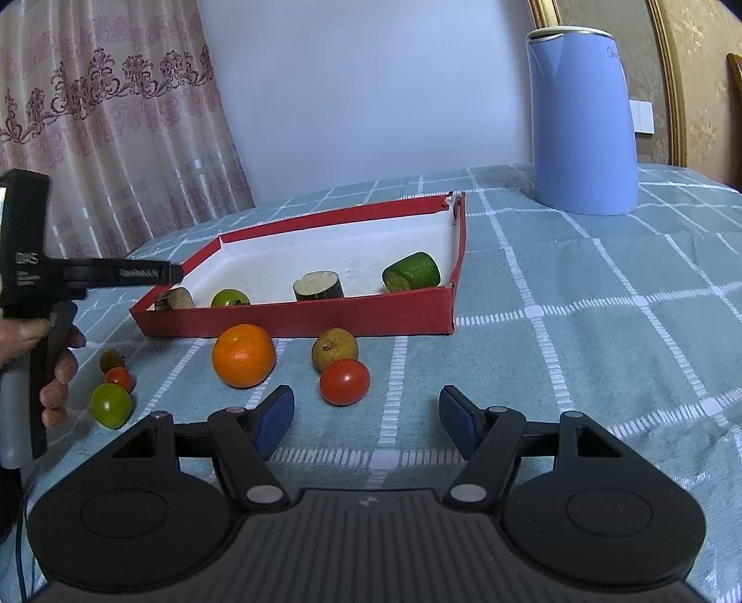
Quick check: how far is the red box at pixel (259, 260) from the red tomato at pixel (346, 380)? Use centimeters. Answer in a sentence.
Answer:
The distance of the red box at pixel (259, 260) from the red tomato at pixel (346, 380) is about 27.4 cm.
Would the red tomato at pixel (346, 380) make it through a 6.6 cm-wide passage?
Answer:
yes
